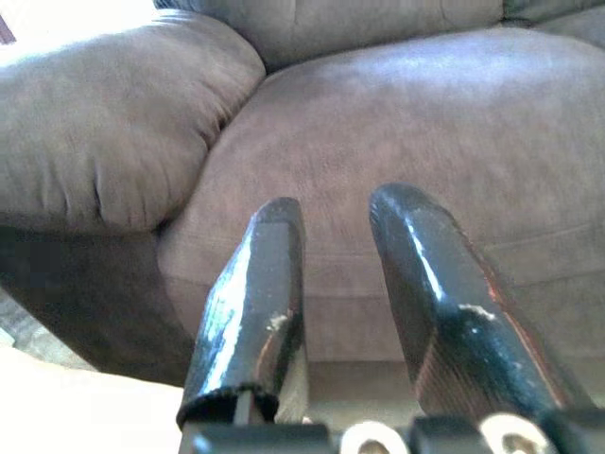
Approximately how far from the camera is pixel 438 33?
2.253ft

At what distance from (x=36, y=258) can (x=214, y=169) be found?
0.20 meters

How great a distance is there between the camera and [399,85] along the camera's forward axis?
43.7cm

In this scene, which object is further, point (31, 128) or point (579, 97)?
point (579, 97)

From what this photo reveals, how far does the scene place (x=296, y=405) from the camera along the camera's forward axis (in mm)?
70

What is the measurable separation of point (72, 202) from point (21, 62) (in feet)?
0.51

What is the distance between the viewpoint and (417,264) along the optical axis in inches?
2.60

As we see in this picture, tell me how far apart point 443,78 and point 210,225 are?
30.6 cm

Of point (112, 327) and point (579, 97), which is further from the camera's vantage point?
point (112, 327)

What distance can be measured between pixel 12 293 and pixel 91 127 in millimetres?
271

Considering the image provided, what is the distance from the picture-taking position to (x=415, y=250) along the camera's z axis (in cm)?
6.7

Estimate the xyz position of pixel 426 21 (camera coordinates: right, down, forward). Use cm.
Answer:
(22.8, -35.1, 67.9)

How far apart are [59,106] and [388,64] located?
0.40 metres

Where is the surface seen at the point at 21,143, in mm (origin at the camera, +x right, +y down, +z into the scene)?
(-215, -56, 292)

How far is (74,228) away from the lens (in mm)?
320

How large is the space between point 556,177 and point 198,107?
366 mm

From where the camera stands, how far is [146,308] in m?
0.42

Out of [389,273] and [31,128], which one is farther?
[31,128]

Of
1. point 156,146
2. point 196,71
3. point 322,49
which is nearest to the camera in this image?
point 156,146

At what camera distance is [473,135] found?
1.144ft

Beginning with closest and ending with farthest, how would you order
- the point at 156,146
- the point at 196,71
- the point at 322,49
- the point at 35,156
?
the point at 35,156 → the point at 156,146 → the point at 196,71 → the point at 322,49

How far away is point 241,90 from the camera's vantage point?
1.894 ft

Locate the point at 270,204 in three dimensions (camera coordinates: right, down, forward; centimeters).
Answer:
(-0.7, -0.3, 8.4)
